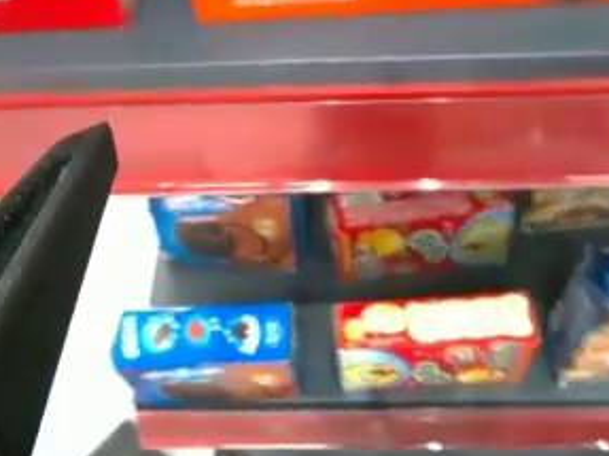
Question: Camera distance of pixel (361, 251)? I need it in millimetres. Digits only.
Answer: 595

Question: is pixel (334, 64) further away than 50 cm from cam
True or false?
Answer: False

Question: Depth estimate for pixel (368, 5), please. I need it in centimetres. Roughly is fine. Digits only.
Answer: 24

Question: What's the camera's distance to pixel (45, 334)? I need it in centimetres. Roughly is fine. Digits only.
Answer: 10

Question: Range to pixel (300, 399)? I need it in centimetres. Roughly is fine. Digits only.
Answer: 57

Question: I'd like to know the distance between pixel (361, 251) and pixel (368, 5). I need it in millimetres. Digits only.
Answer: 368

